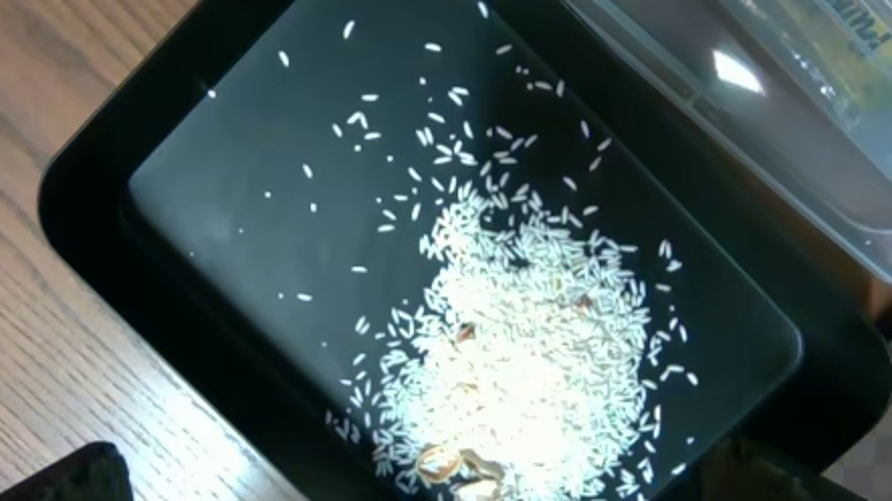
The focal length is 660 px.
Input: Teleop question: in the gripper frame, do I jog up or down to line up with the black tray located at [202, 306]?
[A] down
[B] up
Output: A
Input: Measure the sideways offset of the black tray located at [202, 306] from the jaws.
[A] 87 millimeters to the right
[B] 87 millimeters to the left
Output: B
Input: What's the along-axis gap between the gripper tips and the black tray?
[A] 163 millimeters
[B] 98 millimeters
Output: A
